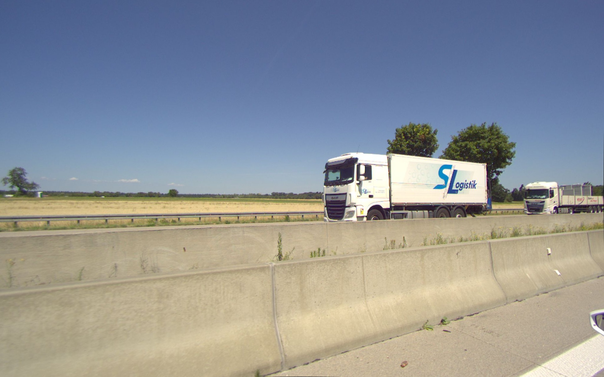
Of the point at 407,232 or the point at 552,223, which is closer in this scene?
the point at 407,232

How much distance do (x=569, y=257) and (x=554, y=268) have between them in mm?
789

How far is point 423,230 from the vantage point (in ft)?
23.5

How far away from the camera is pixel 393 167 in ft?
48.4

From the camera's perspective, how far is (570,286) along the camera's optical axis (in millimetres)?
5107

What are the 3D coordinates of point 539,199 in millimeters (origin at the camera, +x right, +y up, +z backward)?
(25560, -971, -33670)

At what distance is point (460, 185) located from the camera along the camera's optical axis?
17.3 m

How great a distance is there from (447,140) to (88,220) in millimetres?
40866

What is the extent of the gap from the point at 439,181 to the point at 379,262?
571 inches

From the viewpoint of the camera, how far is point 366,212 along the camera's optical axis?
585 inches

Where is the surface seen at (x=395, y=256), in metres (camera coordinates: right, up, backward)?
(1.06, -0.74, -3.61)

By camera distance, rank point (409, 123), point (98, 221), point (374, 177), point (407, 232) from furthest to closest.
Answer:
1. point (409, 123)
2. point (98, 221)
3. point (374, 177)
4. point (407, 232)

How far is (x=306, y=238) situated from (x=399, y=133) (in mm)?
30743

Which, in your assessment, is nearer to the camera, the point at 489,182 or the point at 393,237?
the point at 393,237

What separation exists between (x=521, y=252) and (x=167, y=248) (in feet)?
18.1

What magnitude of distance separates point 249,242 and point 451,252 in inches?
118

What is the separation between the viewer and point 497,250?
474cm

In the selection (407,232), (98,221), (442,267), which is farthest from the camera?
(98,221)

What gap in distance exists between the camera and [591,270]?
5.97 metres

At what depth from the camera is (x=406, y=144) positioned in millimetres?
34182

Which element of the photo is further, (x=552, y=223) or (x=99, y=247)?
(x=552, y=223)

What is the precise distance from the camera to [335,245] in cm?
588

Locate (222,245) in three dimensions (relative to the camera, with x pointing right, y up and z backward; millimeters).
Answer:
(-1267, -814, -4774)
